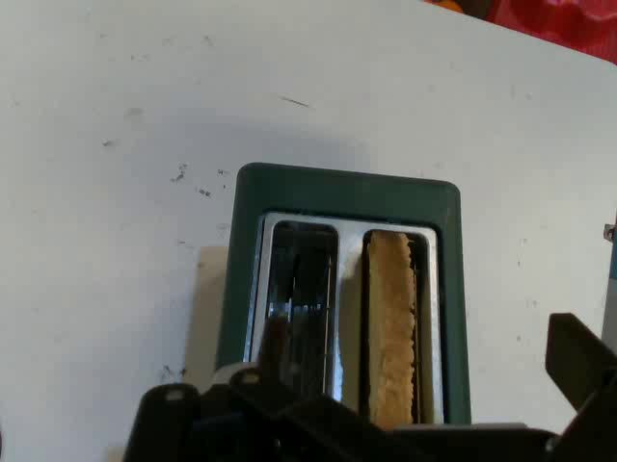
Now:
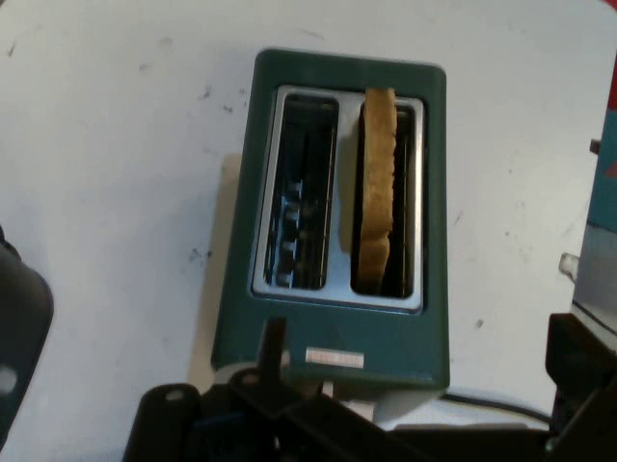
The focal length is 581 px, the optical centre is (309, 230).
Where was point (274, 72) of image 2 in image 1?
[261, 193]
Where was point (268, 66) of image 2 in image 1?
[254, 185]
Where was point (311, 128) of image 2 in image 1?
[304, 250]
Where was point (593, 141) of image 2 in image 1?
[607, 227]
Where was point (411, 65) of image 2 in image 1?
[420, 184]
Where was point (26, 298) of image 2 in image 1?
out of view
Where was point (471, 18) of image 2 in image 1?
[472, 85]
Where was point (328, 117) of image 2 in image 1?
[323, 241]
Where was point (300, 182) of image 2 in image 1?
[289, 302]
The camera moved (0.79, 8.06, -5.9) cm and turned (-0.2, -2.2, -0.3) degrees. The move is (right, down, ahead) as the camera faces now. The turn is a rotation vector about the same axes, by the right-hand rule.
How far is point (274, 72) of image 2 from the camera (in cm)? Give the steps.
In image 1: (261, 193)
Lens distortion: small
Without the rotation = (261, 193) rotated by (0.2, 2.2, 0.3) degrees = (284, 191)
Disparity in y = 191 − 72 = 119 px
Pixels from centre = 191 − 230 = -39 px
Depth = (focal length × move down − pixels from centre × move ahead) ÷ disparity = (581 × 8.06 − (-39) × (-5.9)) ÷ 119 = (4682.86 − 230.1) ÷ 119 = 4452.76 ÷ 119 = 37.4 cm
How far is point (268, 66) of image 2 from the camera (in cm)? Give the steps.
In image 1: (254, 185)
Lens distortion: small
Without the rotation = (254, 185) rotated by (0.2, 2.2, 0.3) degrees = (277, 183)
Disparity in y = 183 − 66 = 117 px
Pixels from centre = 183 − 230 = -47 px
Depth = (focal length × move down − pixels from centre × move ahead) ÷ disparity = (581 × 8.06 − (-47) × (-5.9)) ÷ 117 = (4682.86 − 277.3) ÷ 117 = 4405.56 ÷ 117 = 37.7 cm
